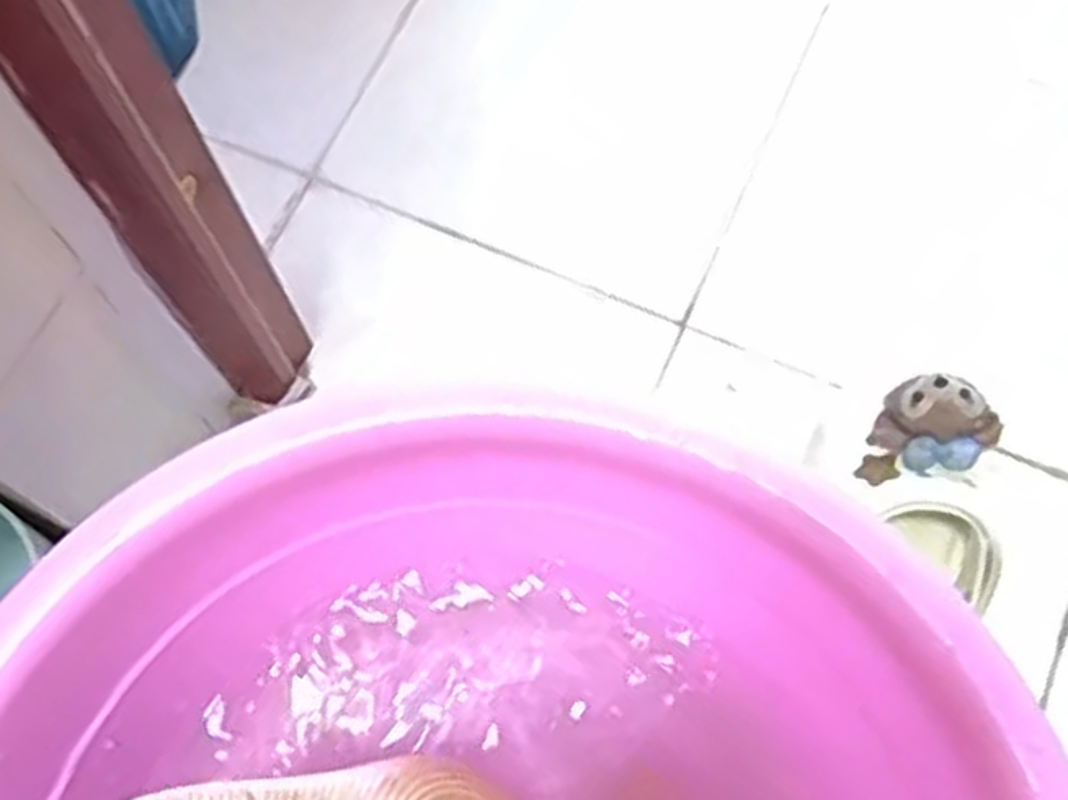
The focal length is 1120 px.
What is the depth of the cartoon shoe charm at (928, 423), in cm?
68.5
